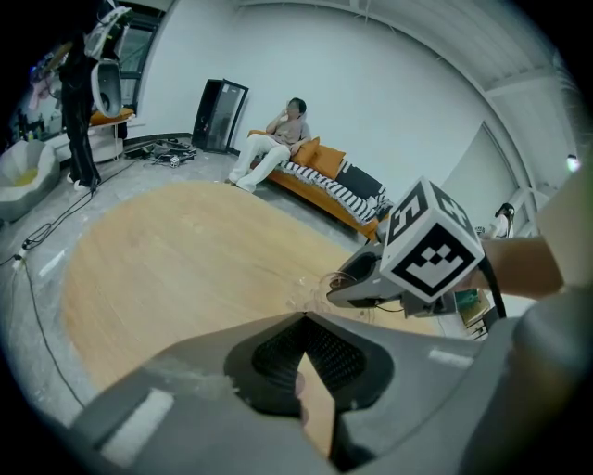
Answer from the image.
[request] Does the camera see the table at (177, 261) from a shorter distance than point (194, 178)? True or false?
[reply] True
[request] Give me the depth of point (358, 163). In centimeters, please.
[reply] Maybe 152.4 centimeters.
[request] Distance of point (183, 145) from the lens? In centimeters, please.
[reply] Looks like 130.2 centimeters.
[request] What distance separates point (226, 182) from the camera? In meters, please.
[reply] It's 1.124 meters away.
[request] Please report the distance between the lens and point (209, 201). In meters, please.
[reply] Estimated at 0.290 meters.
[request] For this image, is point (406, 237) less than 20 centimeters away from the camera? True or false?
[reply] True
